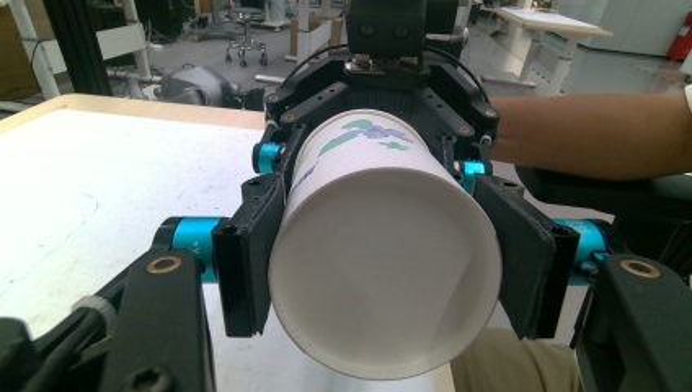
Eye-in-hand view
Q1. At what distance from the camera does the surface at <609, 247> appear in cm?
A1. Its depth is about 7.9 cm.

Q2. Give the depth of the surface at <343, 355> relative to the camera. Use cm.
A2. Somewhere near 8.7 cm.

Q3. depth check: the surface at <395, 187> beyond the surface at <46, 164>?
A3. No

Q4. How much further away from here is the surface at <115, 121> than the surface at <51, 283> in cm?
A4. Roughly 23.7 cm farther from the camera.

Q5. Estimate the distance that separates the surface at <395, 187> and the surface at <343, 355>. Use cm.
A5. approx 4.4 cm

